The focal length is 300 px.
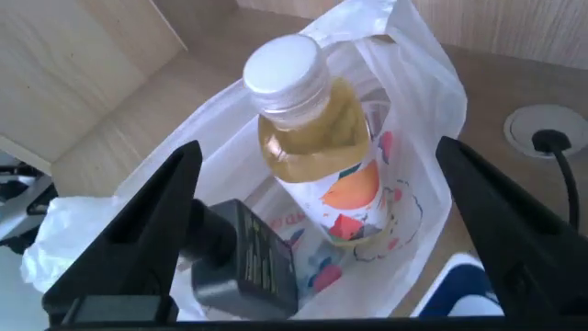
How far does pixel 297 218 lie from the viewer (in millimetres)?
294

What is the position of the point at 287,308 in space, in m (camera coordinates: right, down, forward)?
(-0.006, 0.108, 0.219)

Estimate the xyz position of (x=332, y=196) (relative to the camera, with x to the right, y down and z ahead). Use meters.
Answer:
(0.023, 0.021, 0.186)

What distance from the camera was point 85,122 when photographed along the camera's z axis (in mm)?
543

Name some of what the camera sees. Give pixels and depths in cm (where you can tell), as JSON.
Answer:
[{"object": "bag", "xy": [413, 73]}, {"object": "drink bottle", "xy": [317, 147], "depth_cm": 16.1}, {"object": "dark bottle", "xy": [247, 263], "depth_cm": 18.3}, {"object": "cable grommet", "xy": [542, 124]}]

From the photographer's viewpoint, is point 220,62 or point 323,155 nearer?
point 323,155

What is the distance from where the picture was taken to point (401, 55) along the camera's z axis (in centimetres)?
21.6

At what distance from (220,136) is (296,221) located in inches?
4.32

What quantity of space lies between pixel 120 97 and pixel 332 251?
513mm

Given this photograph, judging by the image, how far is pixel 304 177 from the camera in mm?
173

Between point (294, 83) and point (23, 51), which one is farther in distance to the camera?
point (23, 51)

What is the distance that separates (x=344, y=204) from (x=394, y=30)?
0.422 feet

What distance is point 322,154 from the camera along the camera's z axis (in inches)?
6.44

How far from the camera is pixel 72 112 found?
0.522 m

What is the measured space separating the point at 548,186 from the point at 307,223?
203mm

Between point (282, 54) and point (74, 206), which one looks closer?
point (282, 54)

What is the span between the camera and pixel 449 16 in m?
0.324

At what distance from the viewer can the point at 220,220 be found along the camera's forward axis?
0.568ft
